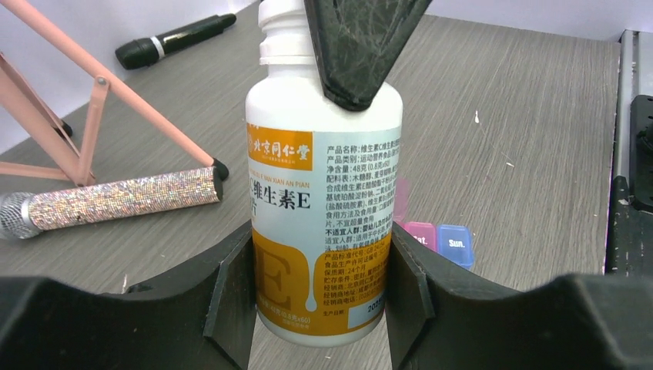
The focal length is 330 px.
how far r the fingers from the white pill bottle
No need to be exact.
about 7 centimeters
